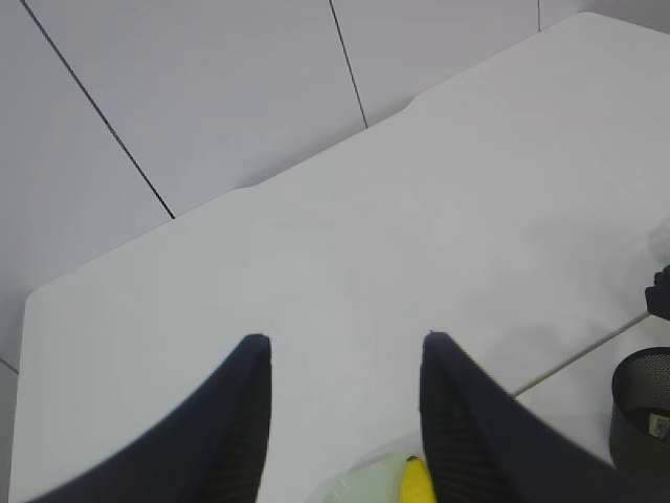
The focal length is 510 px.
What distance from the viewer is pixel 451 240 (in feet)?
2.307

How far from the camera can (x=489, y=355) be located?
0.567 m

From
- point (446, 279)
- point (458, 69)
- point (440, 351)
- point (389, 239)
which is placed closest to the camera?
point (440, 351)

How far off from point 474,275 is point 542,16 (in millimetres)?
642

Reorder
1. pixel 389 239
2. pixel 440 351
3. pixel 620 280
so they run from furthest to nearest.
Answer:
1. pixel 389 239
2. pixel 620 280
3. pixel 440 351

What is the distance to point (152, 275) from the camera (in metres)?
0.838

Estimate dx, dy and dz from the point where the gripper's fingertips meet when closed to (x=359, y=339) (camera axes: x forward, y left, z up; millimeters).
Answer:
(511, -27, -97)

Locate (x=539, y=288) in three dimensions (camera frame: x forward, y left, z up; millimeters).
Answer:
(610, -240, -64)

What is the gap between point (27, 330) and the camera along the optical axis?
0.830 metres

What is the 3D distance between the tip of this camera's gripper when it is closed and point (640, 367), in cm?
40.4

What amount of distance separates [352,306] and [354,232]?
0.140 m

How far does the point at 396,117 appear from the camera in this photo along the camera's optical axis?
96.4 centimetres

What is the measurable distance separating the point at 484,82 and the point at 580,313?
537 mm

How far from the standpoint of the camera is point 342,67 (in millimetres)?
904

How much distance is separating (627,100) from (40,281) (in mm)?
1010

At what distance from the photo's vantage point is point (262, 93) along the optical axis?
871 millimetres

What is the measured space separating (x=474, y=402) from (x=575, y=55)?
100.5 cm

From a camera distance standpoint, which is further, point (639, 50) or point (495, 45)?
point (495, 45)

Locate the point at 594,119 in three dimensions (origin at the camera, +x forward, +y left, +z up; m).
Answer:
(0.795, -0.395, 0.175)

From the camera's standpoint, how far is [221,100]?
0.849 meters

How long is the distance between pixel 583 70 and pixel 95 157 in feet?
2.705

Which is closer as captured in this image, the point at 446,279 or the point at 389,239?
the point at 446,279

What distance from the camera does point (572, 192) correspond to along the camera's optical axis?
70.4 centimetres

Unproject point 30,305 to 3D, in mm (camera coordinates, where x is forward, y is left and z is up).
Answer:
(874, 513, -120)

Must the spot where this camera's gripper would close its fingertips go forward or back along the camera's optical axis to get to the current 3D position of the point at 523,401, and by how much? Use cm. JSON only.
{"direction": "forward", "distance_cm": 40.1}

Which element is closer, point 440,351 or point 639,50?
point 440,351

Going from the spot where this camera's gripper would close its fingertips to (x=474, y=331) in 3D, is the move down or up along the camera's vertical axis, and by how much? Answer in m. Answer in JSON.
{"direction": "down", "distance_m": 0.080}
